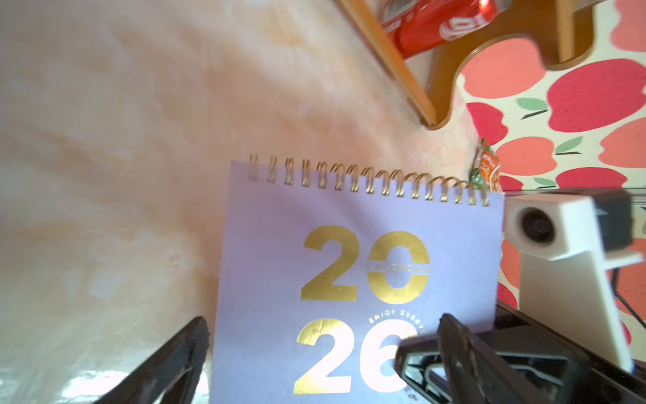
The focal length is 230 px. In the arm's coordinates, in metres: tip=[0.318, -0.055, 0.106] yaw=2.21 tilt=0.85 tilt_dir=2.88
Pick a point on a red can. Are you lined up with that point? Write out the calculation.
Red can: at (420, 24)
Going straight down, the gripper lands at: (294, 310)
Error right in the image ≈ 0.170 m
Error up in the image ≈ 0.220 m
Image right, in the arm's axes = (cos(yaw), sin(yaw)) = (cos(2.21), sin(2.21)) = (-0.597, 0.803)
Image up, in the arm's axes = (-sin(yaw), cos(yaw)) = (-0.803, -0.597)
Move = error right × image right + error up × image up = 0.170 × (-0.597, 0.803) + 0.220 × (-0.803, -0.597) = (-0.278, 0.005) m
New position = tip + move = (0.318, -0.055) + (-0.278, 0.005) = (0.040, -0.050) m
Distance to move = √((-0.278)² + 0.005²) = 0.278 m
Lined up (within 0.02 m)? 0.278 ≥ 0.02, so no
